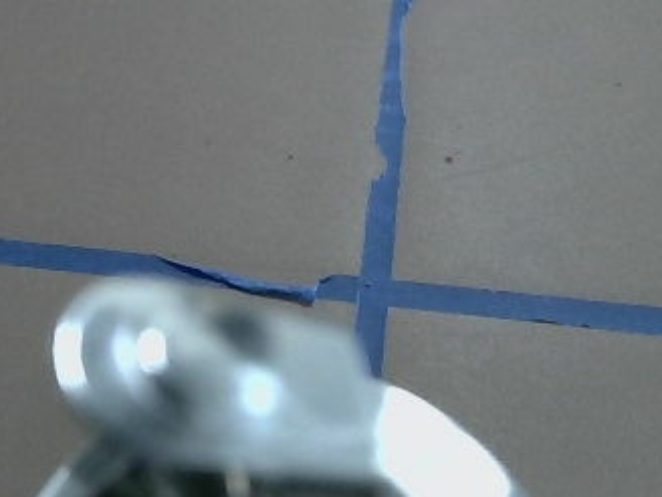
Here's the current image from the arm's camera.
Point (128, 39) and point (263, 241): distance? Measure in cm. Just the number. 11.1
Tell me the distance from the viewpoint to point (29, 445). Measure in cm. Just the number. 26.2
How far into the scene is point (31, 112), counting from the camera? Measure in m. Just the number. 0.339
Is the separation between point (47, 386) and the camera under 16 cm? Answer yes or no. no
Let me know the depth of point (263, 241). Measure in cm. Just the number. 30.8
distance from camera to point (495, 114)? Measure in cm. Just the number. 34.5
